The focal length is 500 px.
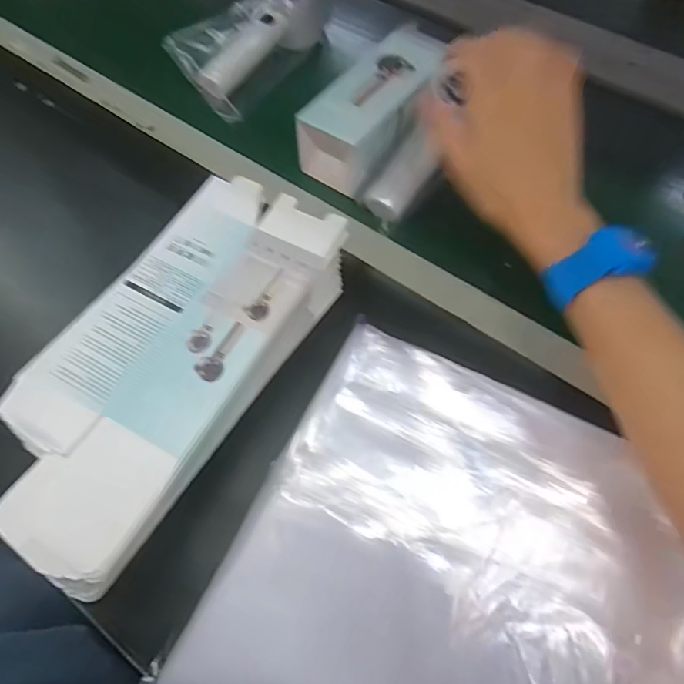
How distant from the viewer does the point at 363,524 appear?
27.9cm

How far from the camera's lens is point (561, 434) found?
0.320 m

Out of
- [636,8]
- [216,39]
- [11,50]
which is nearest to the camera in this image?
[216,39]

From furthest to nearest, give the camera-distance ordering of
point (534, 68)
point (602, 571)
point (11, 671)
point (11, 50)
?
point (11, 50) → point (534, 68) → point (602, 571) → point (11, 671)

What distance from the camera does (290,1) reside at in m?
0.487

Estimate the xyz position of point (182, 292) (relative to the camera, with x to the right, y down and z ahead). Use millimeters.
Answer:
(-107, -33, 337)

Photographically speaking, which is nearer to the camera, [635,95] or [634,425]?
[634,425]

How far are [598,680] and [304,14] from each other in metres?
0.580

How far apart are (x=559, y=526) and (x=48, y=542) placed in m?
0.281

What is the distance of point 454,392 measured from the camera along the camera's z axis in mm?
338

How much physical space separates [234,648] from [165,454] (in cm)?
11.1

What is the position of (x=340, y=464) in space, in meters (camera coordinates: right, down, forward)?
(-0.001, 0.073, 0.300)

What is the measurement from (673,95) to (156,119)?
54.9cm

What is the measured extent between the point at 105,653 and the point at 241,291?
0.223m

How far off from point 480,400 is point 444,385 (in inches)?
0.99

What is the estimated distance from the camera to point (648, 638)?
26.9 centimetres

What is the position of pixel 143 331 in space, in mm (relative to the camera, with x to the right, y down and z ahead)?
(-128, -7, 326)

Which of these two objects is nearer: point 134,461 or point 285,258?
point 134,461

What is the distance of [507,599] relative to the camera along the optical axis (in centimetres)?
26.4

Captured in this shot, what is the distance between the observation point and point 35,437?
30.3 centimetres

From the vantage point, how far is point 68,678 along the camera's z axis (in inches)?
10.24

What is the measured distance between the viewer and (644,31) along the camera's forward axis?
0.617 meters

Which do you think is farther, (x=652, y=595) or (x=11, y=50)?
(x=11, y=50)
